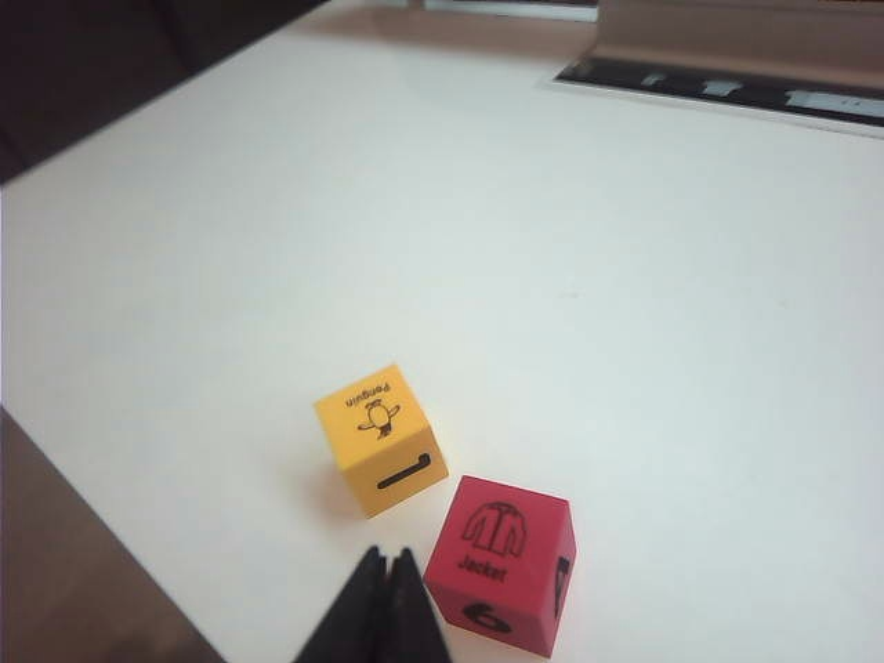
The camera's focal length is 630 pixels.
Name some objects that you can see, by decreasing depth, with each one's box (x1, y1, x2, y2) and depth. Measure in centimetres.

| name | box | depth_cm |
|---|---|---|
| yellow cube | [315, 365, 448, 517] | 31.7 |
| red cube | [424, 477, 576, 657] | 25.8 |

